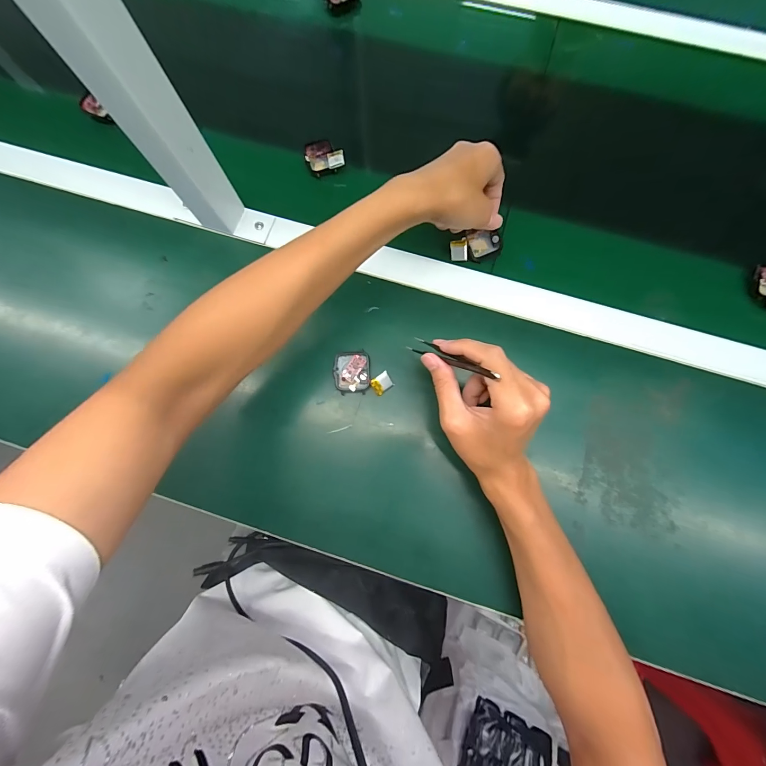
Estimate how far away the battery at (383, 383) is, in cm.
35.5
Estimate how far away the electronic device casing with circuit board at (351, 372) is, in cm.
35.9
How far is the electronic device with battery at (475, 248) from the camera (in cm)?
37.9
